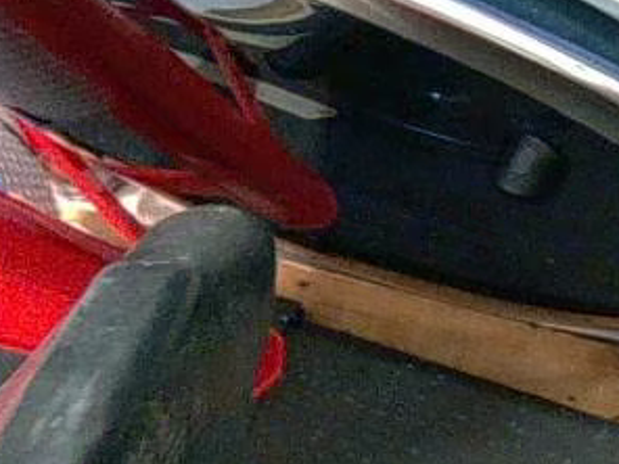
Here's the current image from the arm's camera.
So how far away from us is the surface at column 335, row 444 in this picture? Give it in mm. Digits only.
692
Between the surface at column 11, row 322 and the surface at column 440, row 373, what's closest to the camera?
surface at column 11, row 322
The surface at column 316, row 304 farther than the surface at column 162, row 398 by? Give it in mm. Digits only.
704
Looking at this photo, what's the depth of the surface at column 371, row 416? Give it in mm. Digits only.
691
